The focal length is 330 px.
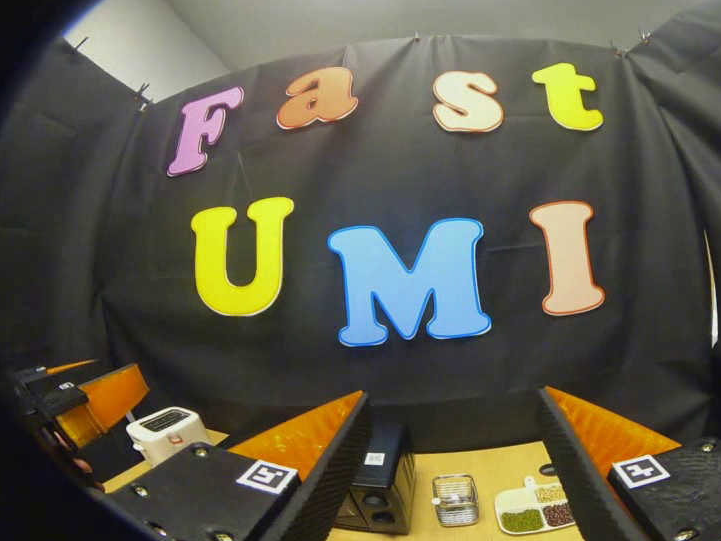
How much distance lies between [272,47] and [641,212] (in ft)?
6.339

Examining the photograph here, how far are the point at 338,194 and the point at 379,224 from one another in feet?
0.445

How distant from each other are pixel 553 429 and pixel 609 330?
70.6 centimetres

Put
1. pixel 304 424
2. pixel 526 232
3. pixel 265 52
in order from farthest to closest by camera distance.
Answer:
1. pixel 265 52
2. pixel 526 232
3. pixel 304 424

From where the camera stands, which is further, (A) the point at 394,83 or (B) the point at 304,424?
(A) the point at 394,83

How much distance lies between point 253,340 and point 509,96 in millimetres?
990

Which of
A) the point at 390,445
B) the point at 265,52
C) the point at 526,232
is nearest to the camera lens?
the point at 390,445

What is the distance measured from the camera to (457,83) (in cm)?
71.9

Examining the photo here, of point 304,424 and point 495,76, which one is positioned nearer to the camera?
point 304,424

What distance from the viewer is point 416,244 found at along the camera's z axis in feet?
2.346

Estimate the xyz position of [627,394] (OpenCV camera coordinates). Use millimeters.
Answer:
(640, 378, 543)

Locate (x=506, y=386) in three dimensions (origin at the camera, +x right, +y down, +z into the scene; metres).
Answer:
(0.320, 0.312, 0.642)

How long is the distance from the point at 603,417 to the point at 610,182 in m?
0.799

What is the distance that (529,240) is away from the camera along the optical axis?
654 millimetres

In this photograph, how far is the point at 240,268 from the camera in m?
0.798

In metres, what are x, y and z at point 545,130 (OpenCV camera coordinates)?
(0.454, -0.418, 0.653)

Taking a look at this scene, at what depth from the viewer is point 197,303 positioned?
2.637ft

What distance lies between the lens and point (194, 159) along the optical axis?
84.4cm

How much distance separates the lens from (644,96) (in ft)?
1.718

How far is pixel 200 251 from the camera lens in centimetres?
80.6

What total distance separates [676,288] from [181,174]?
1437 millimetres

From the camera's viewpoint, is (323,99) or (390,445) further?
(323,99)

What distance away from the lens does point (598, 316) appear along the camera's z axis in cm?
59.5
